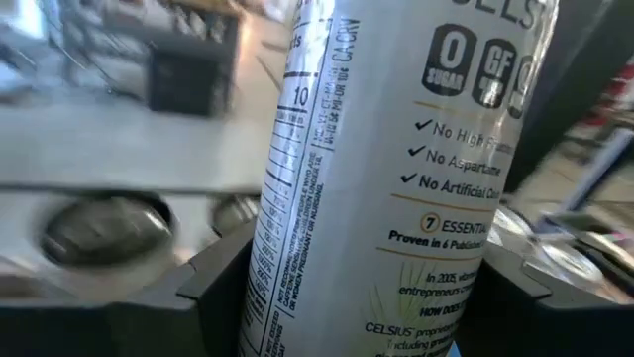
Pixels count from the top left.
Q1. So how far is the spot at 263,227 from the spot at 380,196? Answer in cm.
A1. 2.9

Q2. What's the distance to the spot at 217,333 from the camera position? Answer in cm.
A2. 6.3

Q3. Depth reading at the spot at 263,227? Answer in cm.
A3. 7.4

